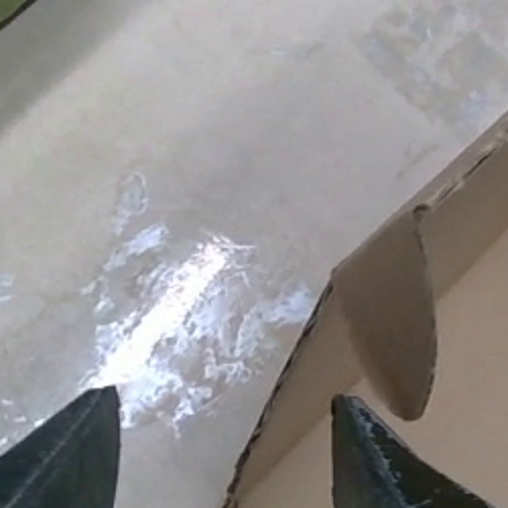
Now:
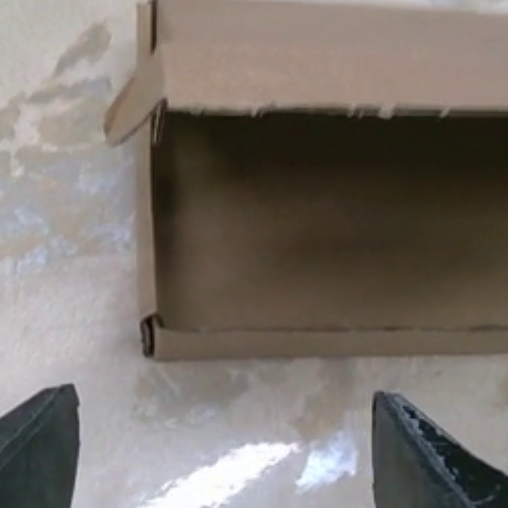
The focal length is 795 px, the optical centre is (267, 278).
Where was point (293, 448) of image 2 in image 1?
hidden
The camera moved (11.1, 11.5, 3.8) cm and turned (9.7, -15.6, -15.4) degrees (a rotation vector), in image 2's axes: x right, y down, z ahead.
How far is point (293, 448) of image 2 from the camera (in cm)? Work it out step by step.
Match in image 1: hidden, so can't triangulate
Depth by eye ≈ 25.3 cm
